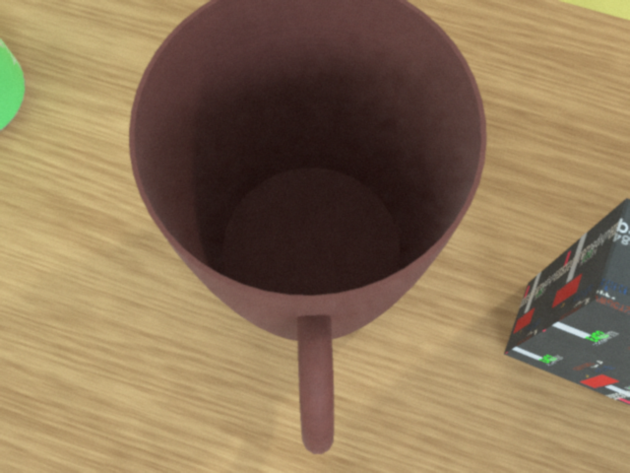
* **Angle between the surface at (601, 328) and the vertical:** 0 degrees
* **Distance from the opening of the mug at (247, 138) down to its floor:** 4.9 inches
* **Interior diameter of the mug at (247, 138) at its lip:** 3.8 inches
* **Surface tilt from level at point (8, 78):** 90 degrees
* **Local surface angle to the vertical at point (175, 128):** 3 degrees
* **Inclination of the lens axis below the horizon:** 73 degrees
